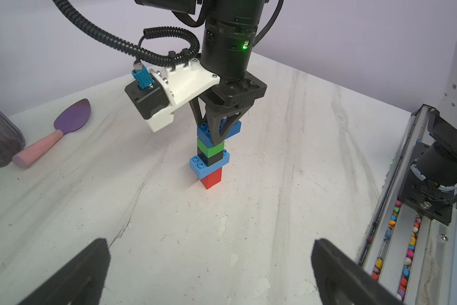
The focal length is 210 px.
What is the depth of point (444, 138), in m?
0.333
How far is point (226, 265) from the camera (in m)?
0.290
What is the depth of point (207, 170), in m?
0.344
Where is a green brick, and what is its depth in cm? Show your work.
Location: (210, 151)
Edges: (197, 146), (223, 150)
Size in pixels = √((223 - 197)² + (150 - 146)²) = 26 px
Physical size ≈ 4.0 cm
Distance from the camera = focal length × physical size / size in pixels = 210 × 4.0 / 26 = 32.3 cm
